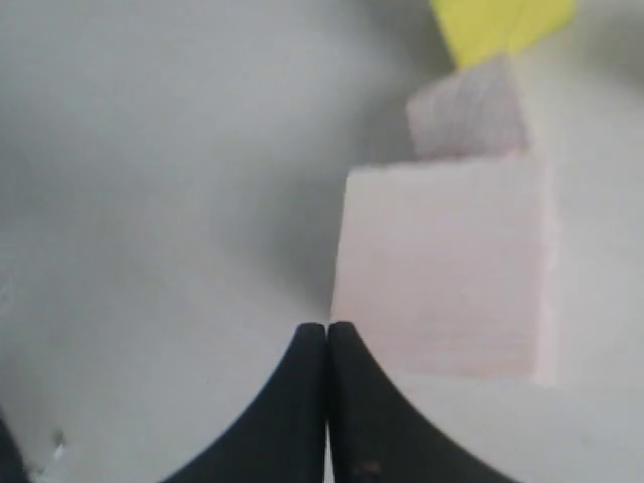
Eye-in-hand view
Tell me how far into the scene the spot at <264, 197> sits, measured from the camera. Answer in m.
0.35 meters

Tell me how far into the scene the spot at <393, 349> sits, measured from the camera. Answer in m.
0.19 meters

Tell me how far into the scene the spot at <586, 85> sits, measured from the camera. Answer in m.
0.26 meters

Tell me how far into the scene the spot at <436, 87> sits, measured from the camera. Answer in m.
0.23 meters

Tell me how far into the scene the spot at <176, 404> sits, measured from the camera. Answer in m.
0.33 meters

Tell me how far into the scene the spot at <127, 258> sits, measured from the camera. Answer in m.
0.40 meters

